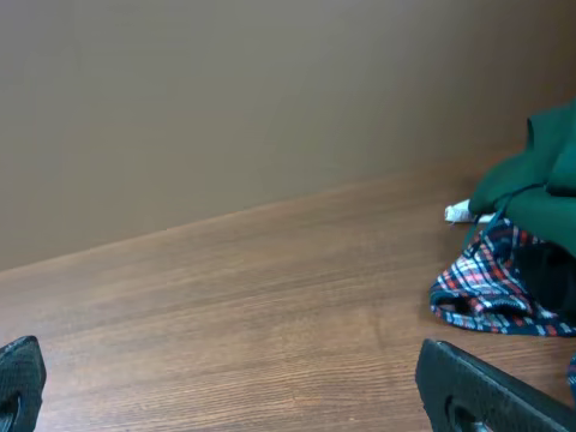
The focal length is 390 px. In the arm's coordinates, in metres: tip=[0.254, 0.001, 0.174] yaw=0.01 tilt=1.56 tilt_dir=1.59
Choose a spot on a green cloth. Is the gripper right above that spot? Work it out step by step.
Green cloth: at (570, 211)
Going straight down, the gripper lands: below the picture
Error right in the picture ≈ 0.206 m
Error up in the picture ≈ 0.173 m
Picture right, in the arm's axes = (cos(yaw), sin(yaw)) = (cos(0.01), sin(0.01)) = (1.000, 0.010)
Picture up, in the arm's axes = (-sin(yaw), cos(yaw)) = (-0.010, 1.000)
Move = error right × picture right + error up × picture up = 0.206 × (1.000, 0.010) + 0.173 × (-0.010, 1.000) = (0.204, 0.175) m
Target = tip + move = (0.254, 0.001) + (0.204, 0.175) = (0.458, 0.176) m
Distance to move = √(0.204² + 0.175²) = 0.269 m
Lined up (within 0.02 m)? 0.269 ≥ 0.02, so no
